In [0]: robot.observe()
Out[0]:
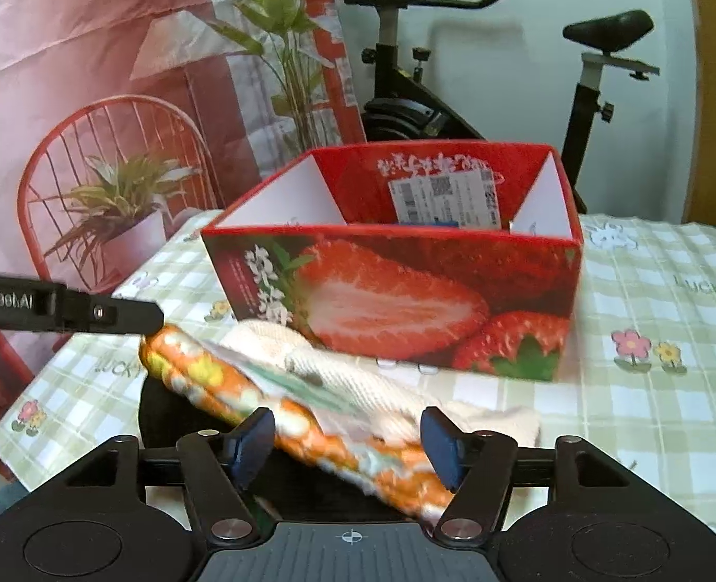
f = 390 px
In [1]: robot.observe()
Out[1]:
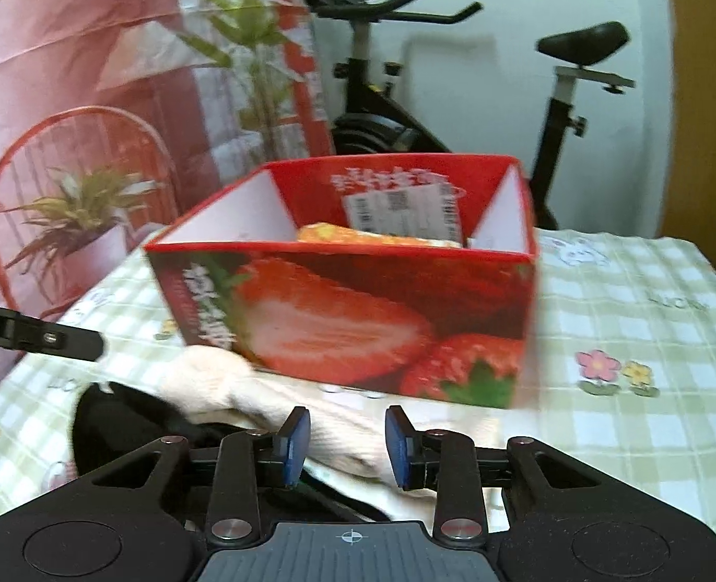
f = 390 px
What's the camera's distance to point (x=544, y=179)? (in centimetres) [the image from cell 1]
91.3

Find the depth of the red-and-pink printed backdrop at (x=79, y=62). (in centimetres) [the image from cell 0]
45.8

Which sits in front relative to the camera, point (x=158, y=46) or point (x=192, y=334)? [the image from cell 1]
point (x=192, y=334)

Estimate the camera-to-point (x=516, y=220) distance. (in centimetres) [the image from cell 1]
26.9

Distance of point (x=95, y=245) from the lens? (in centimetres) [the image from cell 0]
58.9

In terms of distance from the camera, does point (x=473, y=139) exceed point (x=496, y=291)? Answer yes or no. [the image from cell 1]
yes

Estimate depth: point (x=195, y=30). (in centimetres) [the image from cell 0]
61.8

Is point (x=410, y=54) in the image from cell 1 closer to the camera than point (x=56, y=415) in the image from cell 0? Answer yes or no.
no

